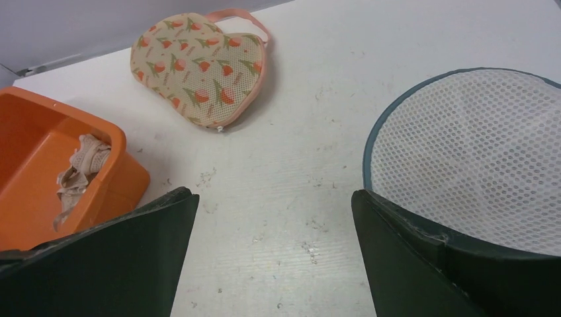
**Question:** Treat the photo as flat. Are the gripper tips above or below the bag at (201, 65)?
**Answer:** below

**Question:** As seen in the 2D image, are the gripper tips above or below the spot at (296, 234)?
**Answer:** above

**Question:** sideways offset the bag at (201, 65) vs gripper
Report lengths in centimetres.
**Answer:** 12.0 cm to the left

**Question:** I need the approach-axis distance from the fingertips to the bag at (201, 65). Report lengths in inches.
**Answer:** roughly 12.9 in

